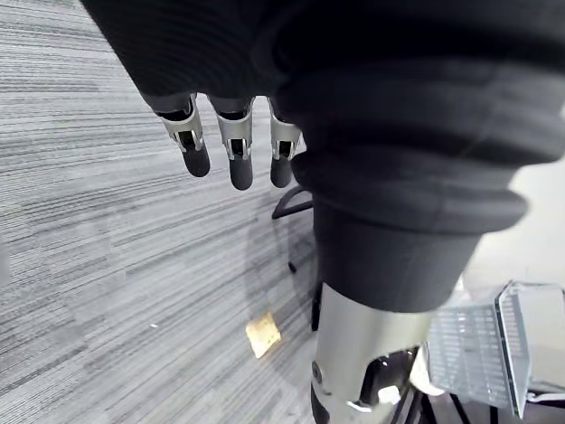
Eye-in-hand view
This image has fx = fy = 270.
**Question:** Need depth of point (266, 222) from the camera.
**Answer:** approximately 89.2 cm

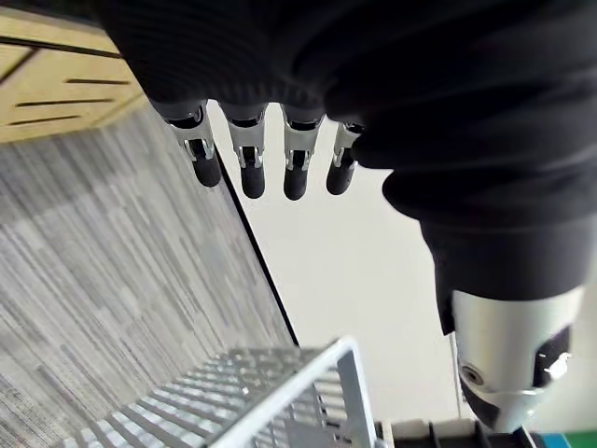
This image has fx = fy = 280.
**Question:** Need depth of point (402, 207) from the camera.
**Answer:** approximately 8.6 cm

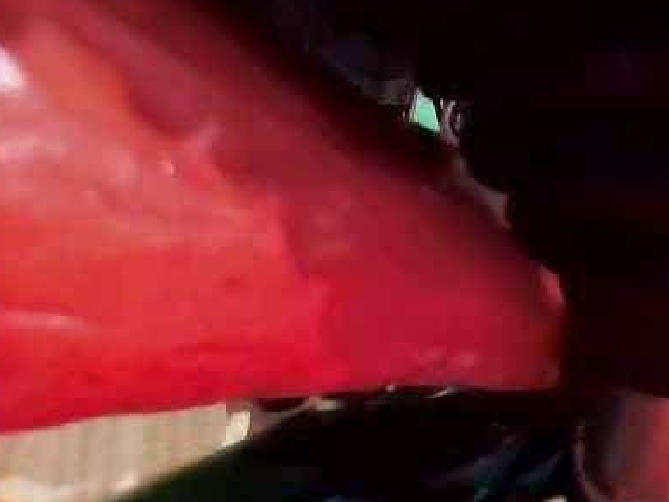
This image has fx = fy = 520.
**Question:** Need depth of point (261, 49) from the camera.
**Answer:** approximately 6.6 cm

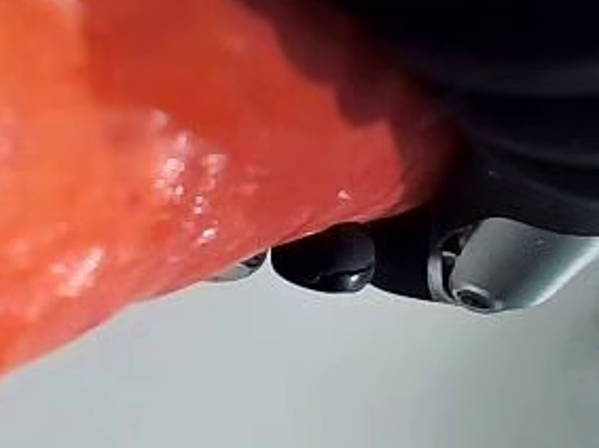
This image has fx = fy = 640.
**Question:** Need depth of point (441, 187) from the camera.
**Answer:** approximately 10.6 cm

